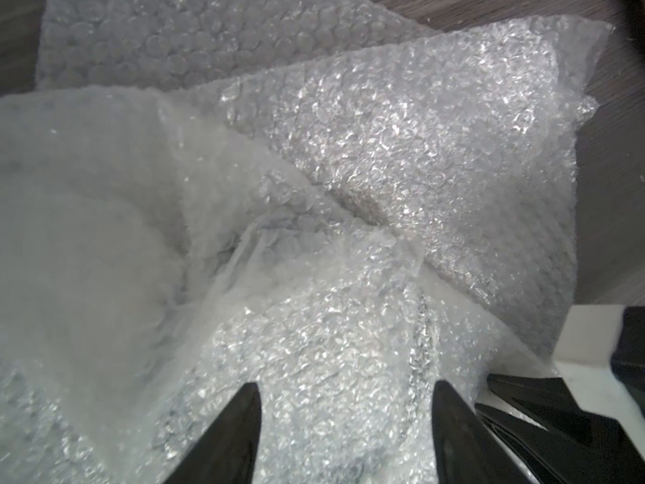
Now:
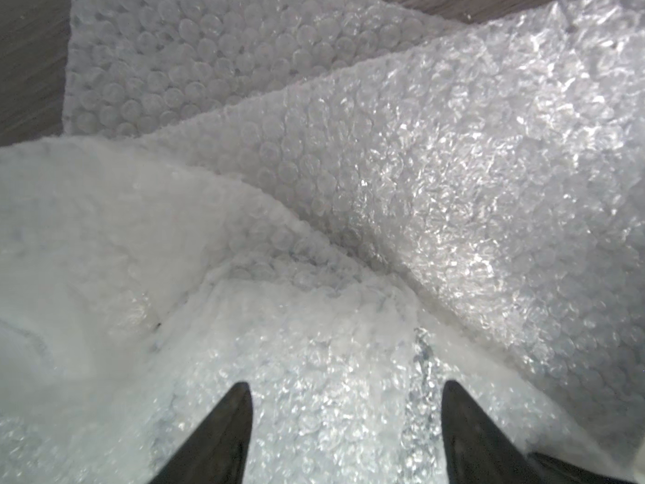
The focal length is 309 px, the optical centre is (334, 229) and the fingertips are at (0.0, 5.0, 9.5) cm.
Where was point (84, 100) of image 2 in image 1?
[68, 57]
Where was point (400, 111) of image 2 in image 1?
[396, 91]
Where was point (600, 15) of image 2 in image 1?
[518, 36]
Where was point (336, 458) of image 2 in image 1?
[354, 394]
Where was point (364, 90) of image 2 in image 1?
[369, 71]
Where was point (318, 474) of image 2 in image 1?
[337, 413]
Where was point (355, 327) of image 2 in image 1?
[371, 272]
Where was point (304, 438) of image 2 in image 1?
[325, 381]
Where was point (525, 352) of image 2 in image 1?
[483, 290]
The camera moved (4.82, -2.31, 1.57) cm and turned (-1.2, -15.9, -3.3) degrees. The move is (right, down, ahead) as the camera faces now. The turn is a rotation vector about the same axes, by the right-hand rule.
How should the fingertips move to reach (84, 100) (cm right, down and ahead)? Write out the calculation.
Match in image 1: (68, 57)
Lens distortion: small
With the camera's turn undone = (68, 57) rotated by (1.2, 15.9, 3.3) degrees = (197, 67)
Disparity in x = 197 − 84 = 113 px
Pixels from centre = 197 − 334 = -137 px
Depth = (focal length × move right − pixels from centre × move ahead) ÷ disparity = (309 × 4.82 − (-137) × 1.57) ÷ 113 = (1489.38 − (-215.09)) ÷ 113 = 1704.47 ÷ 113 = 15.1 cm
Right of the camera ≈ -12.3 cm
Down from the camera ≈ -5.9 cm
From the fingertips = (right, down, depth) − fingertips = (-12.3, -5.9, 15.1) − (0.0, 5.0, 9.5) = (-12.3, -10.9, 5.6) cm
Between the fingers? no
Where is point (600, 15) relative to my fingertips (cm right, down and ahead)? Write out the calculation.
Match in image 1: (518, 36)
Lens distortion: small
With the camera's turn undone = (518, 36) rotated by (1.2, 15.9, 3.3) degrees = (682, -9)
Disparity in x = 682 − 600 = 82 px
Pixels from centre = 682 − 334 = 348 px
Depth = (focal length × move right − pixels from centre × move ahead) ÷ disparity = (309 × 4.82 − 348 × 1.57) ÷ 82 = (1489.38 − 546.36) ÷ 82 = 943.02 ÷ 82 = 11.5 cm
Right of the camera ≈ 10.0 cm
Down from the camera ≈ -7.5 cm
From the fingertips = (right, down, depth) − fingertips = (10.0, -7.5, 11.5) − (0.0, 5.0, 9.5) = (10.0, -12.5, 2.0) cm
Between the fingers? no
